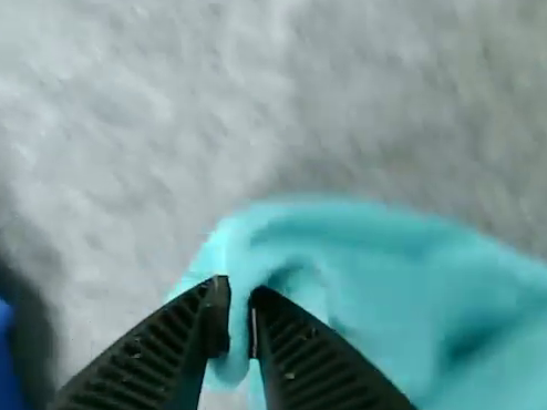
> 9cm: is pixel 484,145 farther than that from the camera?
yes
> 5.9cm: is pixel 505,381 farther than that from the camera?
yes
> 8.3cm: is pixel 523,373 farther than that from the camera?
yes
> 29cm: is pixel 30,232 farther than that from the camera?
no
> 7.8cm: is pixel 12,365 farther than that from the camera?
yes
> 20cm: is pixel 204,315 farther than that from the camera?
no
